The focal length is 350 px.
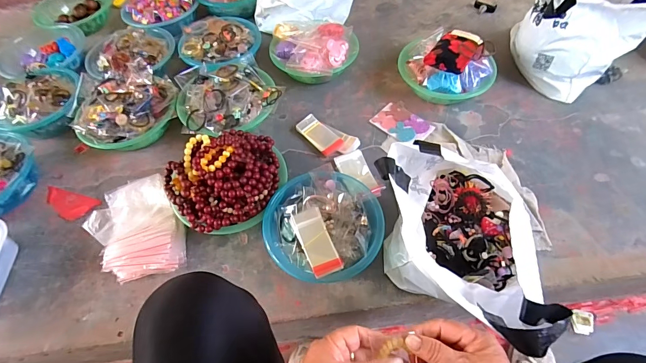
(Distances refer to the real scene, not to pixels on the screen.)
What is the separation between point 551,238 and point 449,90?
404 millimetres

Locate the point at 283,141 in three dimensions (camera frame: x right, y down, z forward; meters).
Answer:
(-0.098, -0.101, 0.874)

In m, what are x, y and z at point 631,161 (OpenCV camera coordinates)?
(0.720, -0.047, 0.815)

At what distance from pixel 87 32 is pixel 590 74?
149.0cm

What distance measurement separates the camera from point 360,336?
35.1 centimetres

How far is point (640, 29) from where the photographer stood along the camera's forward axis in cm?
88.7

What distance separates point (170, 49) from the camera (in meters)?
1.00

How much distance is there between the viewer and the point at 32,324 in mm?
659

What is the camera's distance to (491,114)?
2.970 feet

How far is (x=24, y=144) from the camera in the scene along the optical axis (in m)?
0.79

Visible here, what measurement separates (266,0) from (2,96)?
71.5 cm

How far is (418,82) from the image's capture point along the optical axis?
88.0 centimetres

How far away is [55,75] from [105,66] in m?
0.12

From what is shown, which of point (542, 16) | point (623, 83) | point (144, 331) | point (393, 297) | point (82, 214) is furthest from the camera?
point (623, 83)

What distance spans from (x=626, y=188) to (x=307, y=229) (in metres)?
0.72

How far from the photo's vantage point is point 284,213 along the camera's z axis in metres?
0.69

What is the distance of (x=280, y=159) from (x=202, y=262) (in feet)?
0.88

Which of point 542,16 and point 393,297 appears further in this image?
point 542,16

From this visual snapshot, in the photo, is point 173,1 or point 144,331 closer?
point 144,331

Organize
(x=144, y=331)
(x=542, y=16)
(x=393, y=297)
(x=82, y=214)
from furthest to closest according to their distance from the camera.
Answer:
(x=542, y=16)
(x=82, y=214)
(x=393, y=297)
(x=144, y=331)

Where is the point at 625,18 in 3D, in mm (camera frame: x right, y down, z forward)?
(760, -410, 877)

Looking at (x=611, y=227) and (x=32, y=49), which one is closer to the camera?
(x=611, y=227)

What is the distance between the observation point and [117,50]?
0.96 metres
